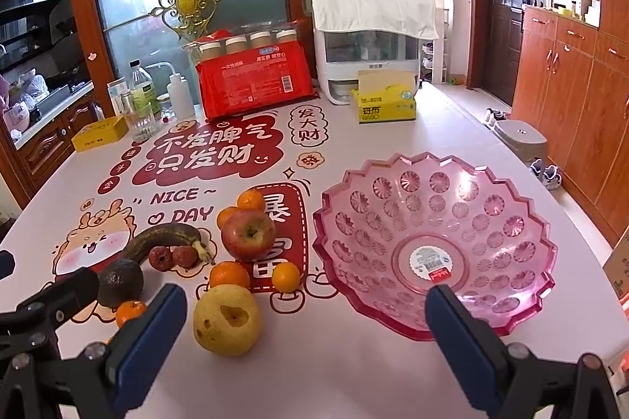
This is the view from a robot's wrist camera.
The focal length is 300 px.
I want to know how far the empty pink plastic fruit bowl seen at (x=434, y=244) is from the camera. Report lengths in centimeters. approximately 36 centimeters
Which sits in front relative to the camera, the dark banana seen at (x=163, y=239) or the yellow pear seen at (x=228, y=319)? the yellow pear
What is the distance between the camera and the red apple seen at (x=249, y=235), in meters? approximately 0.35 meters
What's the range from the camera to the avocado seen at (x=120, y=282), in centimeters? approximately 31 centimeters
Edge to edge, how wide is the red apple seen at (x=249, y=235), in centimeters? approximately 6 centimeters
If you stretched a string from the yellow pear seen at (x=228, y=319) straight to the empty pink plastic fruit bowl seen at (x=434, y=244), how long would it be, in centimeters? approximately 26 centimeters
